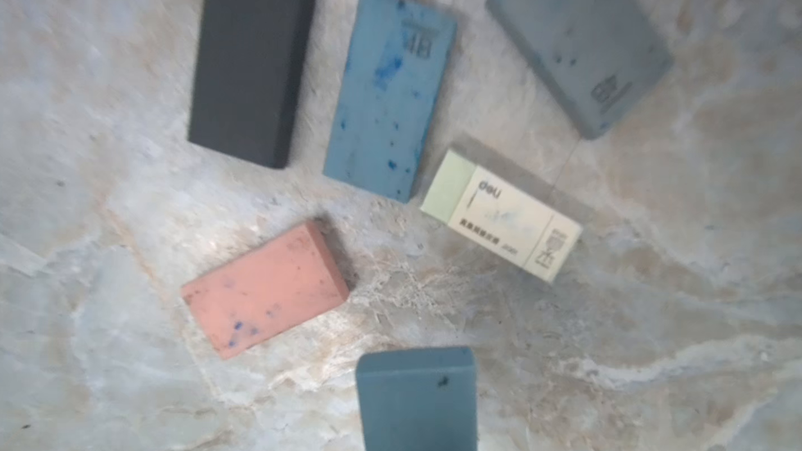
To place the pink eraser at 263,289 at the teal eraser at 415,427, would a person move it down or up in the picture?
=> down
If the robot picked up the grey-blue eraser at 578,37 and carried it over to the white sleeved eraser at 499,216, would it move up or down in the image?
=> down
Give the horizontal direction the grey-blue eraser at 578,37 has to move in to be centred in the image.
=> left
